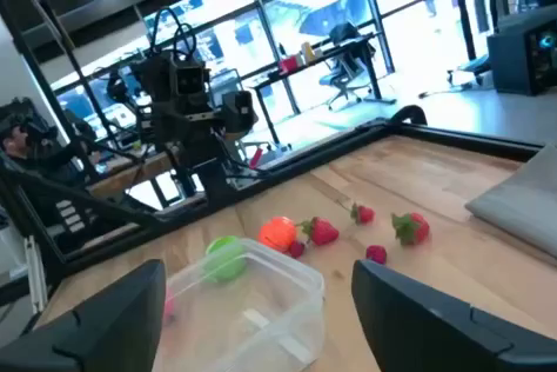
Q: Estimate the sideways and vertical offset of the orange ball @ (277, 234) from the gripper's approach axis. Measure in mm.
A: 47 mm to the right, then 150 mm down
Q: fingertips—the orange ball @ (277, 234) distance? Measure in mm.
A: ~397 mm
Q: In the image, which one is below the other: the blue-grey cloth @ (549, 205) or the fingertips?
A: the fingertips
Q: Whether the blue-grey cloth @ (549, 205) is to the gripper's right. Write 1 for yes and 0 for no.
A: 1
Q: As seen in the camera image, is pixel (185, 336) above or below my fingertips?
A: below
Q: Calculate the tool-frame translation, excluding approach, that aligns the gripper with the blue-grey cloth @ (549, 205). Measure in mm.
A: 286 mm to the right, then 65 mm down
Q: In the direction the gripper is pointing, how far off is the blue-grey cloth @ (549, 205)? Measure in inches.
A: ~9.5 in
